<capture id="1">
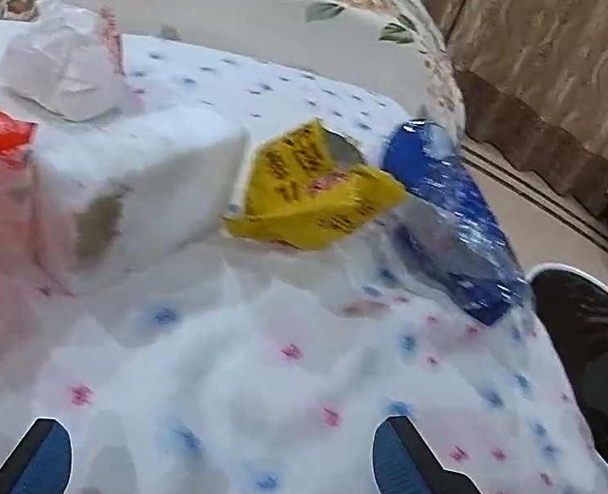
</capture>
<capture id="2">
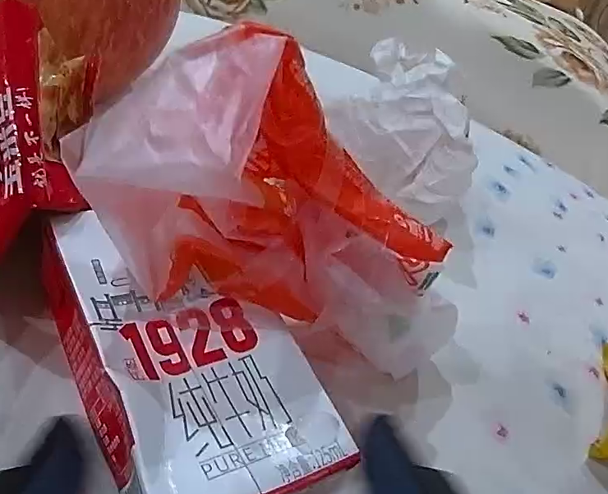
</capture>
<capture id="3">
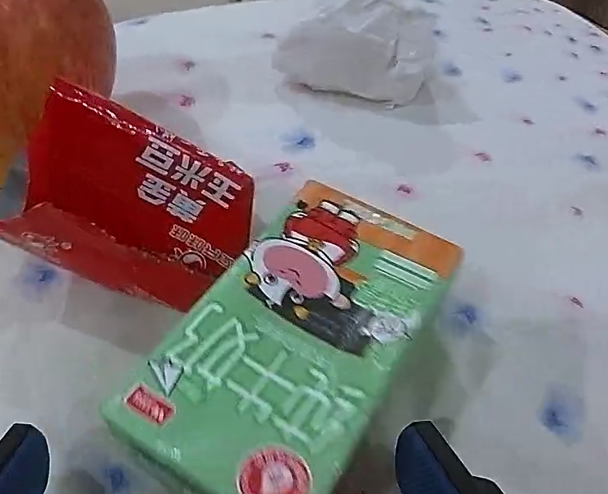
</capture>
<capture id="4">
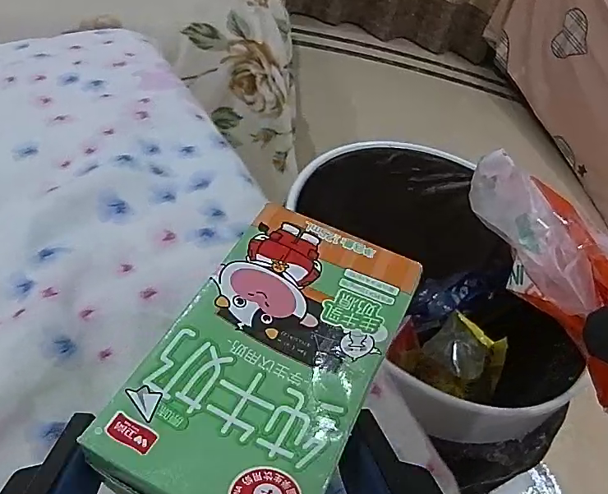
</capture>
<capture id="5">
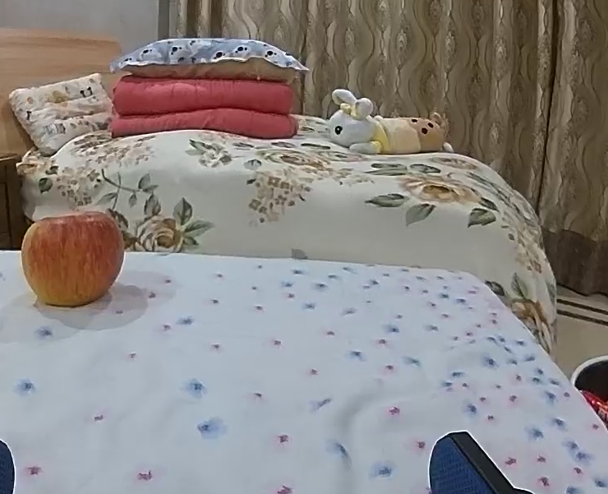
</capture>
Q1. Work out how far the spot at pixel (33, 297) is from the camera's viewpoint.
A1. 0.406 m from the camera.

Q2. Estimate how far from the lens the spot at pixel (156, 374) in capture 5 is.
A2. That's 0.314 m.

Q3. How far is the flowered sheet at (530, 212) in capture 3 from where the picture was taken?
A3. It's 0.183 m away.

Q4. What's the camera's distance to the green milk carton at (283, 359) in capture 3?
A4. The green milk carton at (283, 359) in capture 3 sits about 0.104 m away.

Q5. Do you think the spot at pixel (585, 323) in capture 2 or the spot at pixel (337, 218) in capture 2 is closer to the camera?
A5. The spot at pixel (337, 218) in capture 2 is closer.

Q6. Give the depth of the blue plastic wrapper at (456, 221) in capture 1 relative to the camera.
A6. I'd estimate 0.217 m.

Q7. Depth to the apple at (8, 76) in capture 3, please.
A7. 0.140 m, roughly.

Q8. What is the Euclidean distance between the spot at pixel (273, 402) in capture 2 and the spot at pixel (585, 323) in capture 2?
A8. Roughly 0.183 m in a straight line.

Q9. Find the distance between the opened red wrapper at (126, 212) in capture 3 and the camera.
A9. Around 0.120 m.

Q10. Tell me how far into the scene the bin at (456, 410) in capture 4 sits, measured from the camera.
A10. I'd estimate 0.201 m.

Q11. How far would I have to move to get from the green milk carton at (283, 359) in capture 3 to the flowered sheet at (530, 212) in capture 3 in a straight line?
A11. roughly 0.127 m

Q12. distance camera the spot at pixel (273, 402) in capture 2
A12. Approximately 0.102 m.

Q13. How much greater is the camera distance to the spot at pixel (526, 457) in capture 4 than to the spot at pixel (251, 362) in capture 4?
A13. Depth difference is 0.115 m.

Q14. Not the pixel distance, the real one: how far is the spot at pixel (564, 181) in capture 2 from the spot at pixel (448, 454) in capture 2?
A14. Around 0.247 m.

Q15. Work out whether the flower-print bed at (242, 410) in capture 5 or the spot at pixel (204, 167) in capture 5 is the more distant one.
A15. I'd go with the spot at pixel (204, 167) in capture 5.

